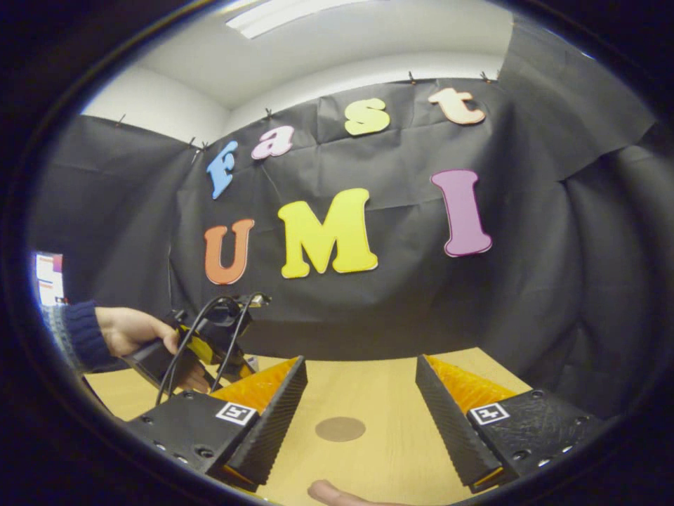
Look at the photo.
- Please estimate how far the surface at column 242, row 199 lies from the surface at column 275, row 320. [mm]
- 647 millimeters
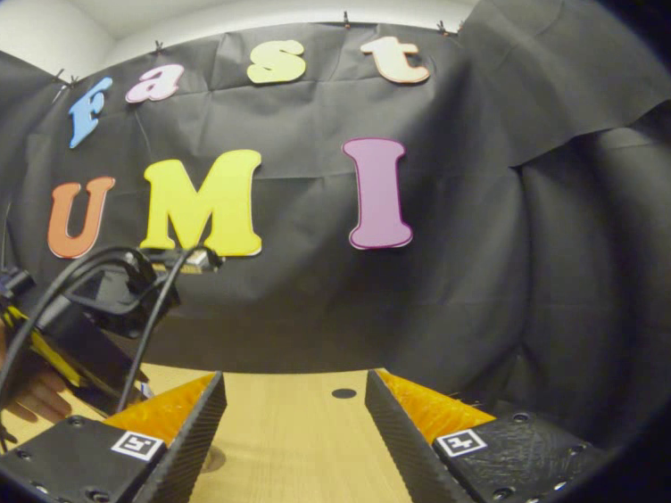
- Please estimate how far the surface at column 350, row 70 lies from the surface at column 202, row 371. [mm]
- 1109 millimeters
